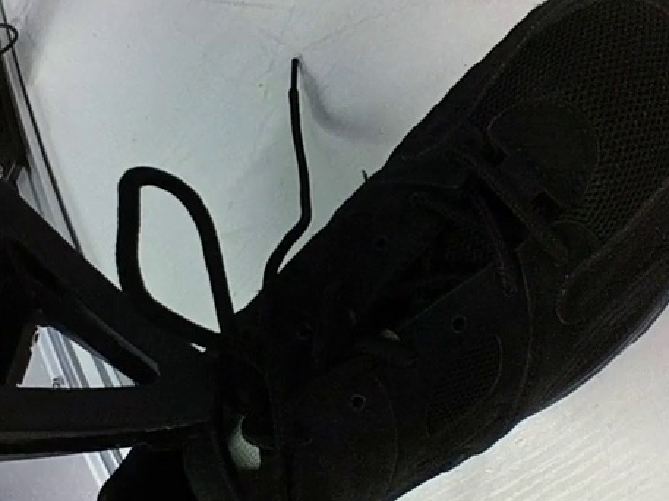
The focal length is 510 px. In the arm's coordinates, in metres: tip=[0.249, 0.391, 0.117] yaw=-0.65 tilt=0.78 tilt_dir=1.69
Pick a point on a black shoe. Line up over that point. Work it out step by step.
Black shoe: pixel (526, 232)
Spot straight below the gripper: (347, 441)
Error right in the picture ≈ 0.035 m
Error up in the picture ≈ 0.048 m
Picture right, in the arm's axes = (cos(yaw), sin(yaw)) = (cos(-0.65), sin(-0.65)) = (0.796, -0.605)
Picture up, in the arm's axes = (-sin(yaw), cos(yaw)) = (0.605, 0.796)
Move = error right · picture right + error up · picture up = 0.035 · (0.796, -0.605) + 0.048 · (0.605, 0.796) = (0.057, 0.017) m
New position = tip + move = (0.249, 0.391) + (0.057, 0.017) = (0.306, 0.408) m
Distance to move = √(0.057² + 0.017²) = 0.059 m
Lined up to begin with (within 0.02 m)? 0.059 ≥ 0.02, so no
